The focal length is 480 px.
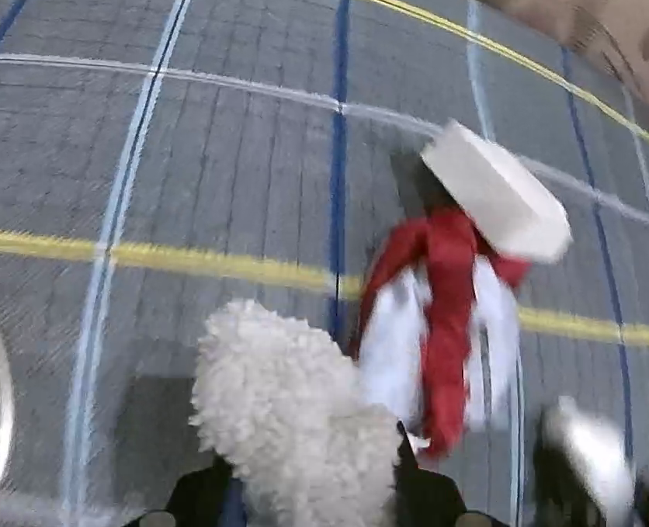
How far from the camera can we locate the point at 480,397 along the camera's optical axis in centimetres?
20.4

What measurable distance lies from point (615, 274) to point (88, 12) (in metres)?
0.38

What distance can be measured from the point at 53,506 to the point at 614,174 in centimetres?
43.5

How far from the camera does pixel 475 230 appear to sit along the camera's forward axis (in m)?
0.21

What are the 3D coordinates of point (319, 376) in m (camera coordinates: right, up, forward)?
(-0.001, -0.028, 0.118)

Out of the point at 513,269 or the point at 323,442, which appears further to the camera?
the point at 513,269

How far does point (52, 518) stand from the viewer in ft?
0.46

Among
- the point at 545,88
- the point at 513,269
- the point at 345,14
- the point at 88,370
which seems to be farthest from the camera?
the point at 545,88

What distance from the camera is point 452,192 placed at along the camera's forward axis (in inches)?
8.75

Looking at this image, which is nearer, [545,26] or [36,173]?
[36,173]

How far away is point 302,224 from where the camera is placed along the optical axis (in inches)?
8.79

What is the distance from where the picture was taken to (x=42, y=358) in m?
0.16

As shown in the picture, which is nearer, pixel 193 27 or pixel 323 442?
pixel 323 442

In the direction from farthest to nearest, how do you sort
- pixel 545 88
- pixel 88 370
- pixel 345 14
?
1. pixel 545 88
2. pixel 345 14
3. pixel 88 370

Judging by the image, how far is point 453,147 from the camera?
0.738 ft

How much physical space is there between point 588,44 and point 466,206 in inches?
12.15

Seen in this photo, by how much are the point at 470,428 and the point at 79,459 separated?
175 mm

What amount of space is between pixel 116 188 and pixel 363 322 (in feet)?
0.41

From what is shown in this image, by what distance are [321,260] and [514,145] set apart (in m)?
0.17

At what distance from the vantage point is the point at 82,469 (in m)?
0.15

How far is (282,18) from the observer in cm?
27.0

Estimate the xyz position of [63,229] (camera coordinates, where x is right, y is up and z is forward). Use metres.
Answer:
(-0.113, 0.017, 0.184)

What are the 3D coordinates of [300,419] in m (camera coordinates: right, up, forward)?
(-0.005, -0.036, 0.105)
